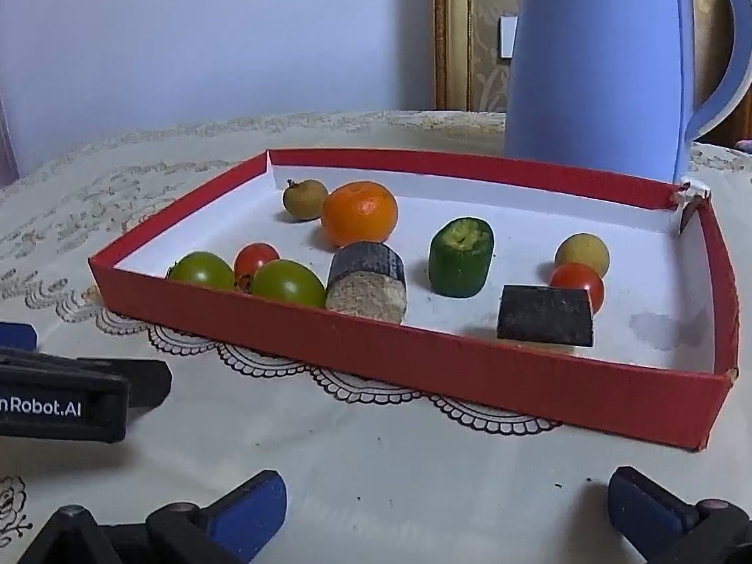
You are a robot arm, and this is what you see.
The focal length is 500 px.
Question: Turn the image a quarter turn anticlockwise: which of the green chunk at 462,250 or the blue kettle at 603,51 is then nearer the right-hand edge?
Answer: The green chunk

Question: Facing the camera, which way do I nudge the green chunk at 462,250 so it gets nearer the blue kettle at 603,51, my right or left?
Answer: Left

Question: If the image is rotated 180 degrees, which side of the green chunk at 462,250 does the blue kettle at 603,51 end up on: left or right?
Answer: Left

